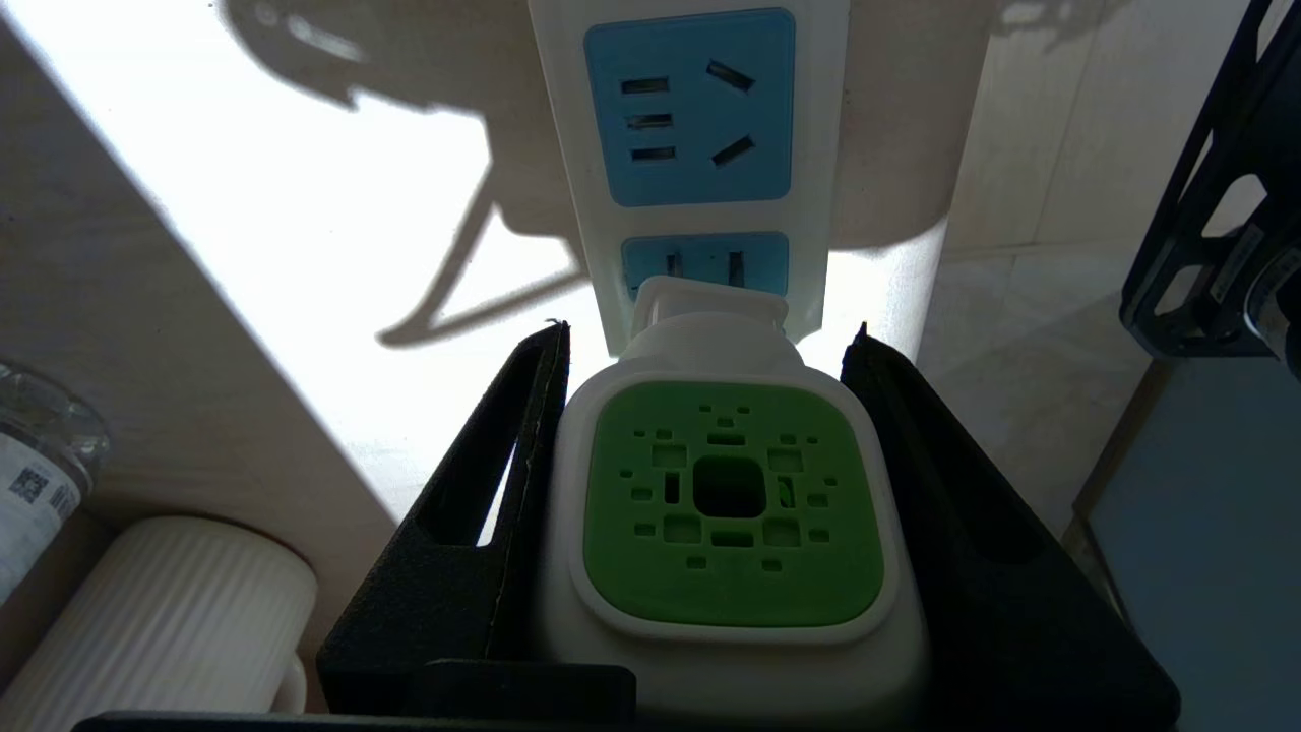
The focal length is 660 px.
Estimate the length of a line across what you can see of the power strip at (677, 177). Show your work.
Real size ≈ 5.0 cm
Edge pixels: (568, 177), (833, 177)
Size in the image = 833 − 568 = 265 px
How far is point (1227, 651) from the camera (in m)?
1.163
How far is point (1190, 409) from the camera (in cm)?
119.1
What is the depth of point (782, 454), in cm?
8.7
